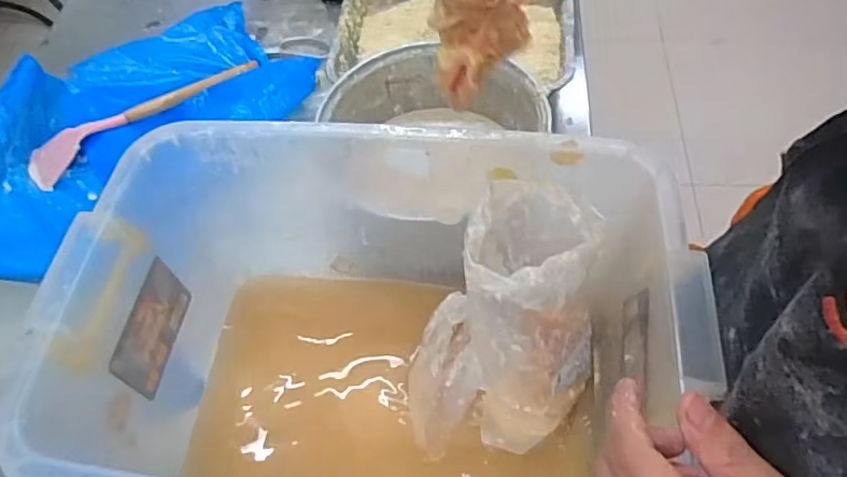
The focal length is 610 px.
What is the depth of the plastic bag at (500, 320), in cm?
47.8
